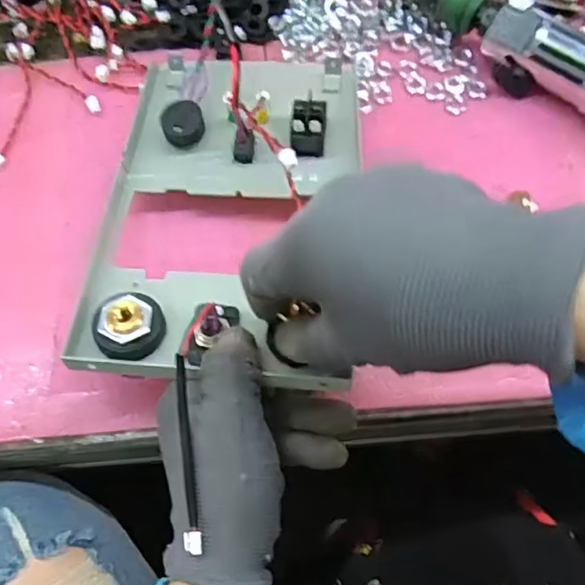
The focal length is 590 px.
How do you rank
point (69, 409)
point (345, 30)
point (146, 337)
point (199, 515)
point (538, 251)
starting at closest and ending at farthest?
1. point (538, 251)
2. point (199, 515)
3. point (146, 337)
4. point (69, 409)
5. point (345, 30)

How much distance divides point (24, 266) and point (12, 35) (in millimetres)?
204

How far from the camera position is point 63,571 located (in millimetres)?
324

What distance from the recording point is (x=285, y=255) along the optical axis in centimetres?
22.6

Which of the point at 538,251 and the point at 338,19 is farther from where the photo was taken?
the point at 338,19

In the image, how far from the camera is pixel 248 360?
0.271 meters

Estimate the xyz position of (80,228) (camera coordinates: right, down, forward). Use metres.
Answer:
(-0.140, -0.041, 0.385)

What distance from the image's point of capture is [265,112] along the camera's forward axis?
0.393 metres

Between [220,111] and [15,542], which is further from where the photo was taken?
[220,111]

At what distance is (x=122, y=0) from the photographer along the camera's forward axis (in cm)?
47.0

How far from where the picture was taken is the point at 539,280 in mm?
191

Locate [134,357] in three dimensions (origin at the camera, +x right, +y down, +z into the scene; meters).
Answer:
(-0.083, 0.034, 0.299)

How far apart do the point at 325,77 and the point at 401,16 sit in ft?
0.335

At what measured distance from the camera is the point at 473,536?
0.479 m

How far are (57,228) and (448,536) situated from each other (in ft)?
1.293

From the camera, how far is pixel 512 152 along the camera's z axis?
0.413 meters

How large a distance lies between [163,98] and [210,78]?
3.3 cm

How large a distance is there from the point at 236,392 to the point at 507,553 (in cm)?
32.5

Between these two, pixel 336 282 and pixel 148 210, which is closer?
pixel 336 282

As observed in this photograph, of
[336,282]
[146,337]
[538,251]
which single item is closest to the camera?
[538,251]

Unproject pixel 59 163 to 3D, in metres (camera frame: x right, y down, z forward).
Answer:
(-0.160, -0.086, 0.404)

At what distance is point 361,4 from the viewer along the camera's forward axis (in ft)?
1.556

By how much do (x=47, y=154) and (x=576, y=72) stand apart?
348 mm
